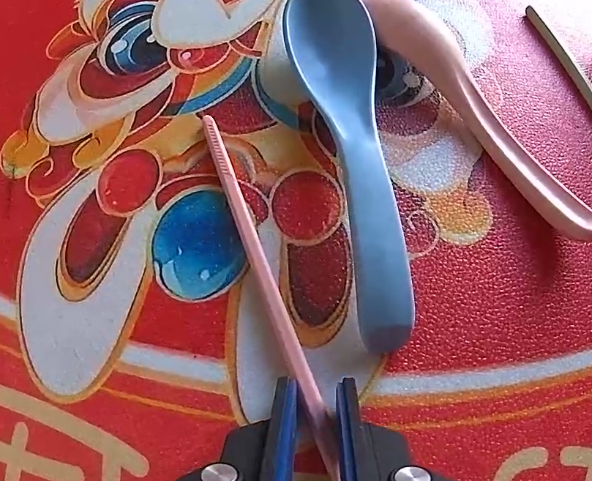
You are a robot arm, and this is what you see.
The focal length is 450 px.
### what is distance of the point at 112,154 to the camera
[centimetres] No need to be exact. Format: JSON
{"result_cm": 16}

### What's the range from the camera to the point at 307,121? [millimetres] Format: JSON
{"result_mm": 166}

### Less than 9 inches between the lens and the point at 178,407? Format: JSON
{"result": true}

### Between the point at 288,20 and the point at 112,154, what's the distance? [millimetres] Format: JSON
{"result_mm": 86}

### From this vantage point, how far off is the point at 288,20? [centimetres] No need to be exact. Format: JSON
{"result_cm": 16}

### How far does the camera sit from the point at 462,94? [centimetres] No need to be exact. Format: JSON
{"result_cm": 16}

